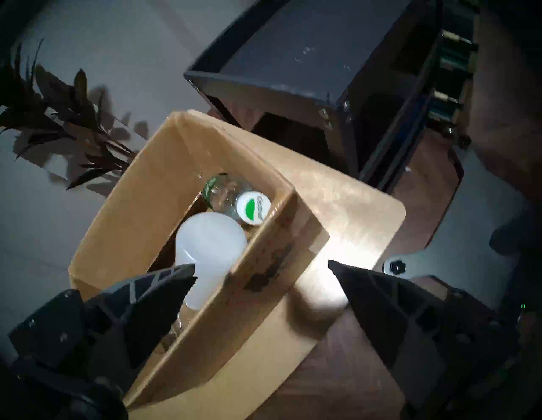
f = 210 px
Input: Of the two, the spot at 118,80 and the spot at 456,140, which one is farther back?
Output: the spot at 118,80
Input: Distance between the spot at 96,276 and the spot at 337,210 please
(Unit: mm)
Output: 444mm
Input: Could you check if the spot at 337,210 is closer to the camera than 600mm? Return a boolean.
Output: true
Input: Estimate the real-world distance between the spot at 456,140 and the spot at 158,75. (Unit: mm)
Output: 2128mm
